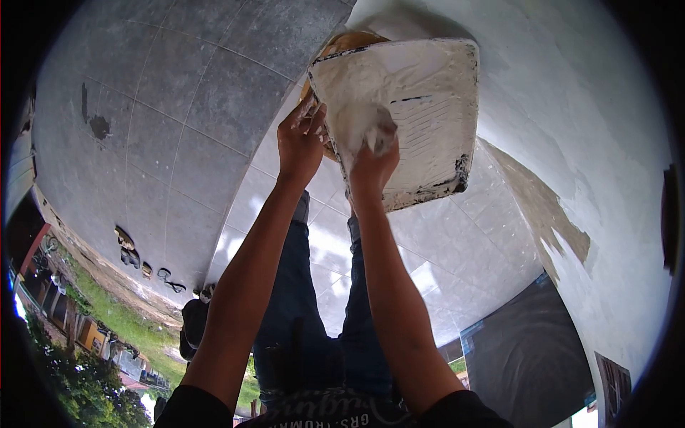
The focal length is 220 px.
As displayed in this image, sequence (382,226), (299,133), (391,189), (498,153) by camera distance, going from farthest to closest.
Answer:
1. (498,153)
2. (391,189)
3. (382,226)
4. (299,133)

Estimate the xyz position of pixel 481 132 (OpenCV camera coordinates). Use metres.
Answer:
(0.549, -0.342, 0.690)

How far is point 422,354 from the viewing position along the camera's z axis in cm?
26.5

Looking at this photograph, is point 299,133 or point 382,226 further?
point 382,226

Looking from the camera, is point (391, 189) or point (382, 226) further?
point (391, 189)

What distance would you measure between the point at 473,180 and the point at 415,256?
589 millimetres

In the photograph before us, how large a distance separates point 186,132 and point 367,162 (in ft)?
3.178

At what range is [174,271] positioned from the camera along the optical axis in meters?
1.383

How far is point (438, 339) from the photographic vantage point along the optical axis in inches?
92.50

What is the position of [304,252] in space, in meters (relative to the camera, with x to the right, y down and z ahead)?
(-0.101, 0.089, 0.581)

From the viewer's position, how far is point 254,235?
0.275 meters

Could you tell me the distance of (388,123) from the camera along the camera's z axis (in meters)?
0.318

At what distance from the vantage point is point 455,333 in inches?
95.61

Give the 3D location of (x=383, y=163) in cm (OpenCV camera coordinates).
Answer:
(5.9, -8.1, 30.3)

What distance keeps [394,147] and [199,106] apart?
901 millimetres

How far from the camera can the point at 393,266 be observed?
1.040 feet

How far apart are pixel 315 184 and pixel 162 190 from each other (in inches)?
36.64

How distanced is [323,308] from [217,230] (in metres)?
1.005

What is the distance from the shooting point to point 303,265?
55.6cm

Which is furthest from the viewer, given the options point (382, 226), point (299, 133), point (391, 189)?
point (391, 189)

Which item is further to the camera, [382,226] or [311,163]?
[382,226]

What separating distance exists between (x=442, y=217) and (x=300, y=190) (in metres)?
1.034

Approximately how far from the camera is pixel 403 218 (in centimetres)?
112.2
